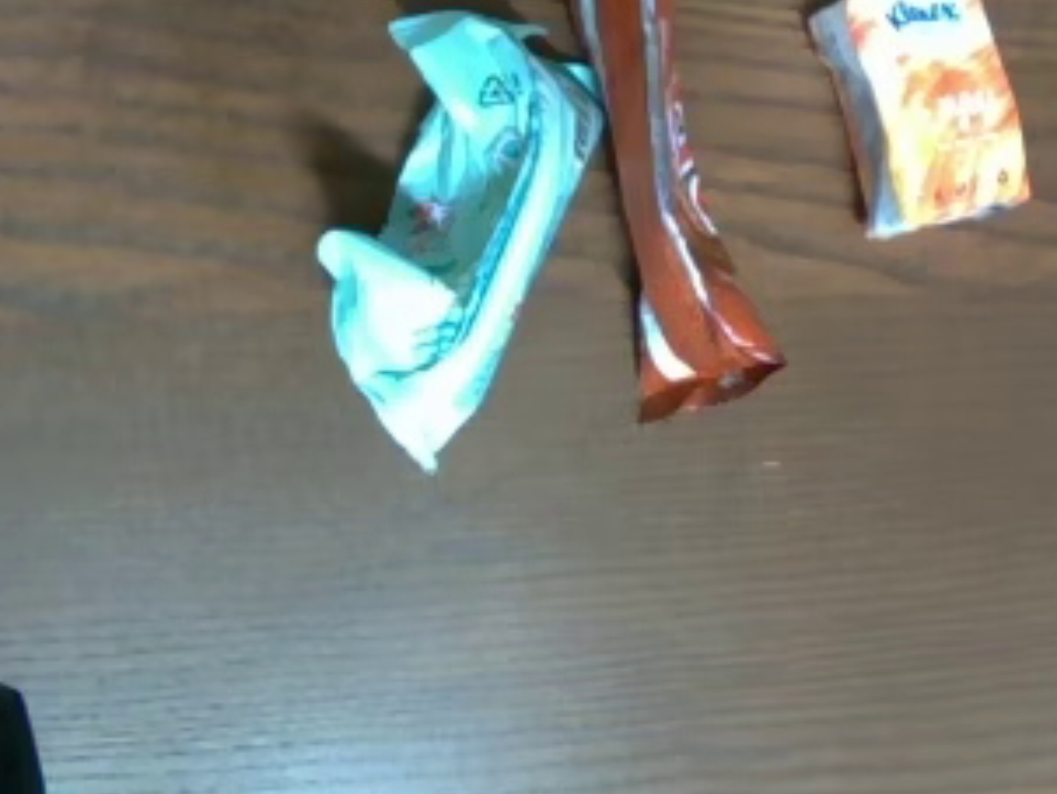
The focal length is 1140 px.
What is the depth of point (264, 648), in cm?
31.6
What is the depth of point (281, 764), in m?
0.317
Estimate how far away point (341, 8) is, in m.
0.325
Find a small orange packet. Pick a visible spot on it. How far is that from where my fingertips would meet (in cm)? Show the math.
Where the fingertips would meet: at (561, 755), depth ≈ 9.5 cm
Small orange packet: at (901, 36), depth ≈ 33.6 cm
Forward = object depth - fingertip depth = 33.6 - 9.5 = 24.1 cm
Right of the fingertips ≈ 9.8 cm
Down from the fingertips ≈ -12.7 cm
Distance = √(forward² + right² + down²) = √(24.1² + 9.8² + (-12.7)²) = 29.0 cm
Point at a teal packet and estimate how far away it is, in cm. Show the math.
Location: (435, 278)
Opposite edges: (359, 386), (520, 25)
Size in the image = √((520 - 359)² + (386 - 25)²) = 395 px
Real size ≈ 10.2 cm
Distance from the camera = focal length × real size / size in the image = 1140 × 10.2 / 395 = 29.4 cm
